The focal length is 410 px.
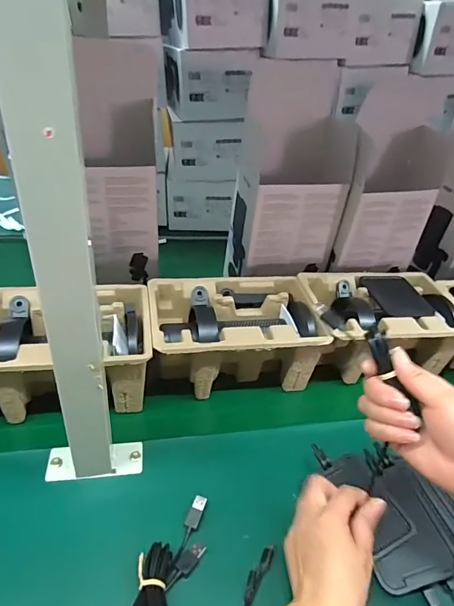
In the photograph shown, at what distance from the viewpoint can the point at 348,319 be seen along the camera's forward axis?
1.781 feet

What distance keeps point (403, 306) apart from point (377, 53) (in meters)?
0.52

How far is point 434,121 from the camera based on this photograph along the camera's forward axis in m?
0.85

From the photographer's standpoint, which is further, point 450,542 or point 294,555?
point 450,542

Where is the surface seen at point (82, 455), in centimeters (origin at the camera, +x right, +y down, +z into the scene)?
(-14.5, 15.2, 40.9)

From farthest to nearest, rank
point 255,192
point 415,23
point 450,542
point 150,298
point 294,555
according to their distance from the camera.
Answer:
point 415,23
point 255,192
point 150,298
point 450,542
point 294,555

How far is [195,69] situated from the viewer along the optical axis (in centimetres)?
72.7

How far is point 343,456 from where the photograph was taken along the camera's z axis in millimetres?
467

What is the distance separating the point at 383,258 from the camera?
0.70 meters

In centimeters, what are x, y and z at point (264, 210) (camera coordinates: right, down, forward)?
(5.5, -13.6, 60.0)

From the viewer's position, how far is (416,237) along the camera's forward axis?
2.271 ft

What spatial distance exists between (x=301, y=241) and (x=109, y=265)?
31.0 centimetres

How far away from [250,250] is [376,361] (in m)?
0.33

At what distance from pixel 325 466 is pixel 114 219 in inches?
17.57

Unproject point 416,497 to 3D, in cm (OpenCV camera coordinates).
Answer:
(20.1, 20.5, 43.2)

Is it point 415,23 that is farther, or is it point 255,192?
point 415,23

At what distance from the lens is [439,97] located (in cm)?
83.5

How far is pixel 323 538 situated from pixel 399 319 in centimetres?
31.5

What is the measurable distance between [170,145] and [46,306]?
0.61 m

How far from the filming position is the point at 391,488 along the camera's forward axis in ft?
1.45

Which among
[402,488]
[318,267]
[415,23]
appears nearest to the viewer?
[402,488]

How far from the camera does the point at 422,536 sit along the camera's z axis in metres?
0.41

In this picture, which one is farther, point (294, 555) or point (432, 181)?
point (432, 181)
